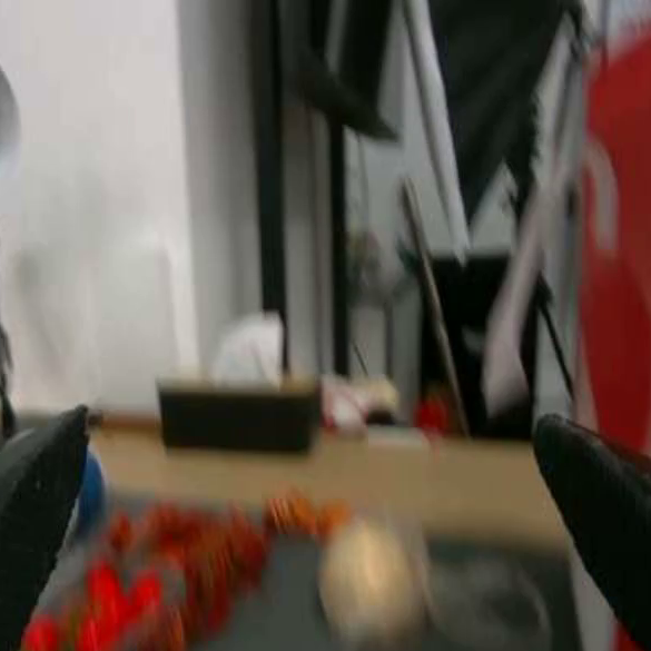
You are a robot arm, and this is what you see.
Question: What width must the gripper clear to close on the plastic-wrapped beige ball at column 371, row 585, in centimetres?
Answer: 8.1

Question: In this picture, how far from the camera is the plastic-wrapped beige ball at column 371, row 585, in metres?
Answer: 0.416

